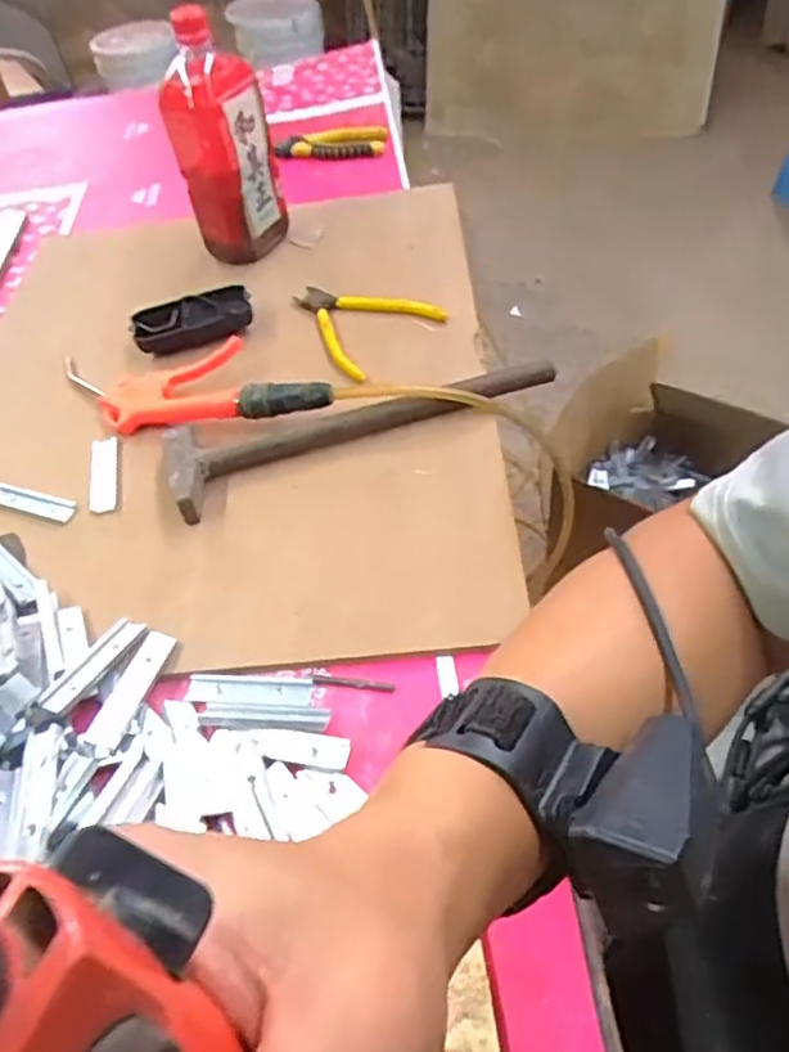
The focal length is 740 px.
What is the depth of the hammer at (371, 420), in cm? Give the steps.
Edges: (180, 510), (549, 363)
Actual size across the line of sight ≈ 31.9 cm
Apparent size = √((549 − 180)² + (510 − 363)²) = 397 px
Depth = focal length × actual size ÷ apparent size = 740 × 31.9 ÷ 397 = 59.5 cm
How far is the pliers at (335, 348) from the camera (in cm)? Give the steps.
Edges: (343, 375), (438, 307)
Actual size across the line of sight ≈ 10.9 cm
Apparent size = √((438 − 343)² + (375 − 307)²) = 117 px
Depth = focal length × actual size ÷ apparent size = 740 × 10.9 ÷ 117 = 68.9 cm
